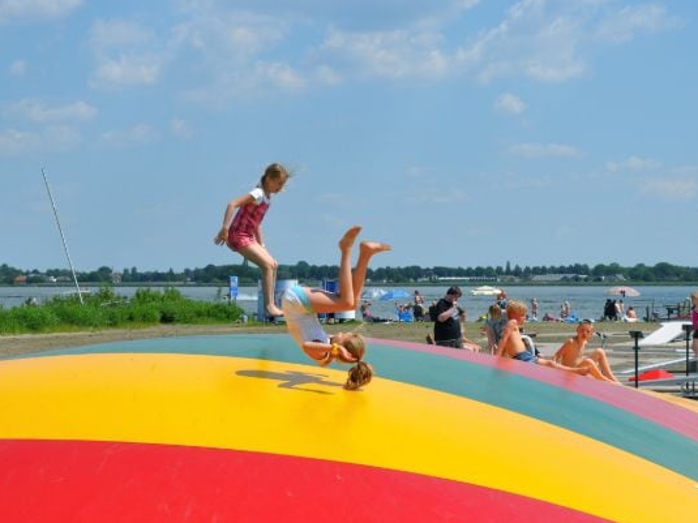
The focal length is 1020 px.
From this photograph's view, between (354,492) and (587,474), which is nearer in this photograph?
(354,492)

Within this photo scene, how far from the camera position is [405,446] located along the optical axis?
15.4 feet

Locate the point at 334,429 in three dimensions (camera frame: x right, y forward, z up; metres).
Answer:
(-0.07, 4.75, -0.78)

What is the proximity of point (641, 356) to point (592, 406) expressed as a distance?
17.3 meters

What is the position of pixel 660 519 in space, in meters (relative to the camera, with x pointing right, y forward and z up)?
(1.48, 4.76, -1.23)

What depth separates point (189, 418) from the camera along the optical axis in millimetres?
4766

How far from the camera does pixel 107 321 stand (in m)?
32.8

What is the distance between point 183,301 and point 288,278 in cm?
930

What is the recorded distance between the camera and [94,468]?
4.15m

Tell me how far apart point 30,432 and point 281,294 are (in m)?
1.79

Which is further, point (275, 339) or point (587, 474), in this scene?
point (275, 339)

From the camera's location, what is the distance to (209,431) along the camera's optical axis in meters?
4.60

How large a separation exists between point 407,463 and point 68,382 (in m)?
1.95

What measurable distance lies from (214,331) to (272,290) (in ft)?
76.8

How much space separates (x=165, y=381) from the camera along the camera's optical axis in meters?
5.39

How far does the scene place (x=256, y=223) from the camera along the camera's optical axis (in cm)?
571

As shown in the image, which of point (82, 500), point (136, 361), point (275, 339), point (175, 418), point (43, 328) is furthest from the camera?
point (43, 328)

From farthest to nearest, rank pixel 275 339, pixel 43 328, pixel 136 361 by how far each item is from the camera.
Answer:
pixel 43 328
pixel 275 339
pixel 136 361

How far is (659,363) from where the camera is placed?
19.9m

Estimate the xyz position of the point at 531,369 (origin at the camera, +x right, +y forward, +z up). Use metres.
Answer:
(1.40, 7.80, -0.83)

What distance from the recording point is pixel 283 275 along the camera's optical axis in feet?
104

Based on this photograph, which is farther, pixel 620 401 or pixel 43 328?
pixel 43 328

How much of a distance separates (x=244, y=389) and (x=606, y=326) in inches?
1262
